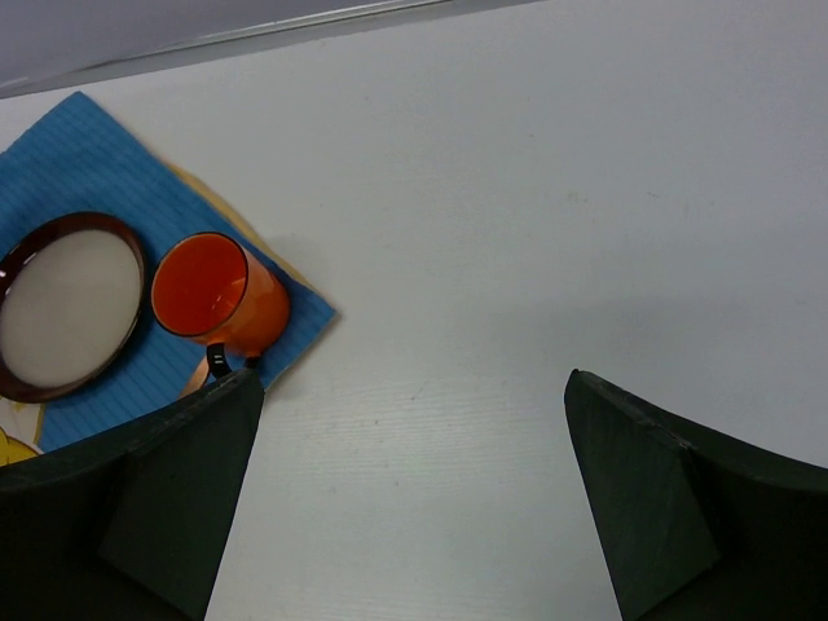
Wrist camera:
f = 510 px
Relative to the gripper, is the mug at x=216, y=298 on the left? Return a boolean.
true
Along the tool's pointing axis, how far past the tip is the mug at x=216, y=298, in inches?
9 in
